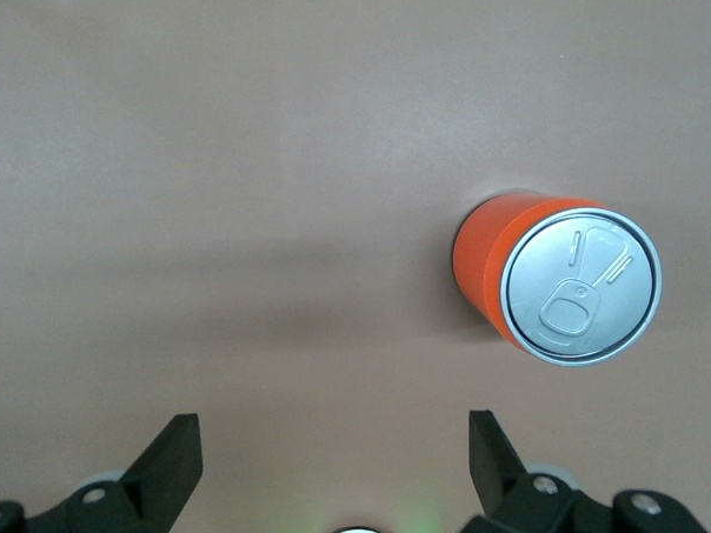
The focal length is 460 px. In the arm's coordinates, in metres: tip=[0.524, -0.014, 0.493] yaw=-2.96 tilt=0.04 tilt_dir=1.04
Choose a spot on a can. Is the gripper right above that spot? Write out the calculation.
Can: pixel (559, 271)
Going straight down, the gripper lands at: (362, 244)
Offset right in the picture ≈ 0.202 m
Offset up in the picture ≈ -0.005 m
Picture right, in the arm's axes = (cos(yaw), sin(yaw)) = (cos(-2.96), sin(-2.96)) = (-0.984, -0.181)
Picture up, in the arm's axes = (-sin(yaw), cos(yaw)) = (0.181, -0.984)
Move = offset right · picture right + offset up · picture up = 0.202 · (-0.984, -0.181) + (-0.005) · (0.181, -0.984) = (-0.200, -0.032) m
Goal = tip + move = (0.524, -0.014) + (-0.200, -0.032) = (0.324, -0.046) m
Distance to move = √((-0.200)² + (-0.032)²) = 0.203 m
Lined up (within 0.02 m)? 0.203 ≥ 0.02, so no
